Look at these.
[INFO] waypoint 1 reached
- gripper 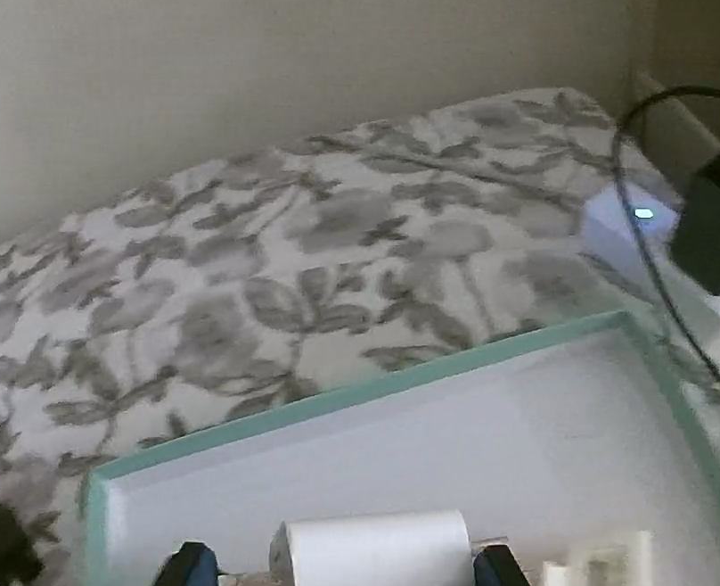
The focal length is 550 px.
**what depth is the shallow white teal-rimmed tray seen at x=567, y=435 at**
24.5 centimeters.

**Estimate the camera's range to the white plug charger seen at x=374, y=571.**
9.9 centimeters.

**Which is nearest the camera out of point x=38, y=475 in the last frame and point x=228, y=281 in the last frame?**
Point x=38, y=475 in the last frame.

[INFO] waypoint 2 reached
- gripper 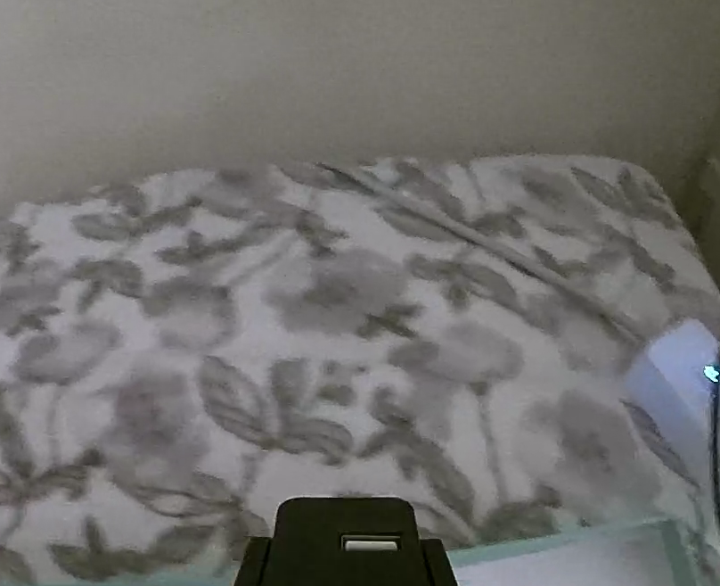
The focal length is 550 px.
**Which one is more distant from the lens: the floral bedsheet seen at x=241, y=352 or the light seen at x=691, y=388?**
The floral bedsheet.

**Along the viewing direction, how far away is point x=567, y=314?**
28.7 centimeters.

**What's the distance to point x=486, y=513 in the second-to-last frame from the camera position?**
22.7 centimeters.

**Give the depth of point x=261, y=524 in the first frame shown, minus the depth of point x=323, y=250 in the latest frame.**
-8.1 centimeters.

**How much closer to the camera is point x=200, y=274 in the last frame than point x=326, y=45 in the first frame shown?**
14.6 centimeters.

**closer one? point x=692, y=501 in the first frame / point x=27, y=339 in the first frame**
Point x=692, y=501 in the first frame.

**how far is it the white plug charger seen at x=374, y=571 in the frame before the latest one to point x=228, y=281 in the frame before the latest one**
28.0 centimeters.

